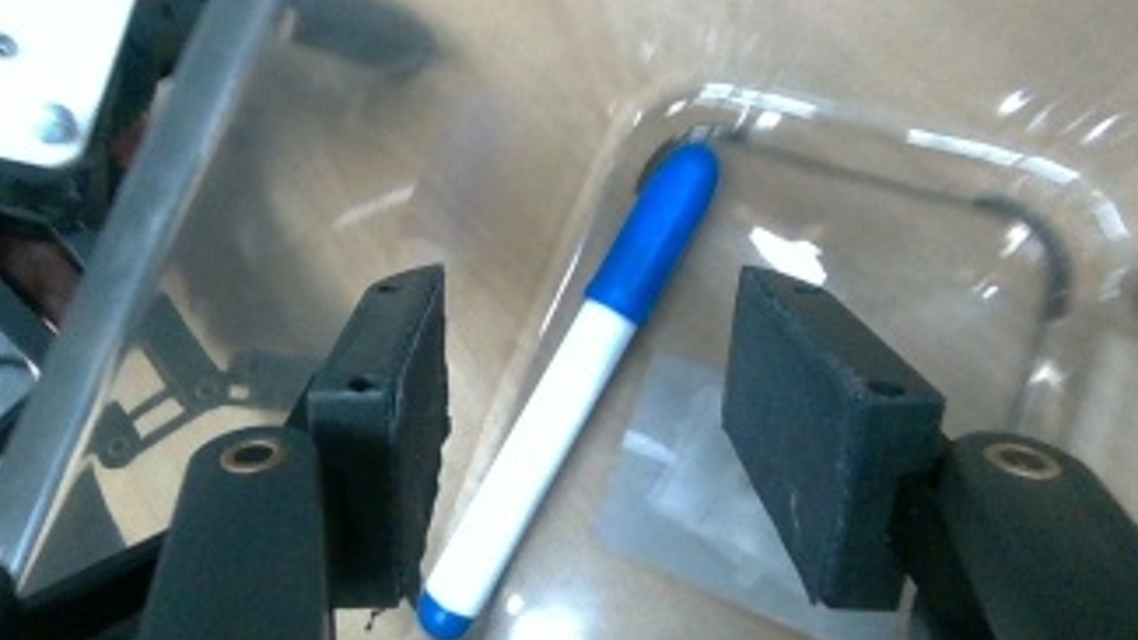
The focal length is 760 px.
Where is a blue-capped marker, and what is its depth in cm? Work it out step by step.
Location: (642, 260)
Edges: (432, 636), (704, 147)
Span in the image = √((704 - 432)² + (636 - 147)²) = 560 px
Real span ≈ 13.9 cm
Distance = focal length × real span / span in the image = 760 × 13.9 / 560 = 18.9 cm
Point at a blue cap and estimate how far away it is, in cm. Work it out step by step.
Location: (667, 215)
Edges: (614, 308), (703, 146)
Span in the image = √((703 - 614)² + (308 - 146)²) = 185 px
Real span ≈ 4.8 cm
Distance = focal length × real span / span in the image = 760 × 4.8 / 185 = 19.7 cm
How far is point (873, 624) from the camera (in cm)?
17.4
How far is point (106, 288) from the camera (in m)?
0.09
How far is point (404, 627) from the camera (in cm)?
19.5
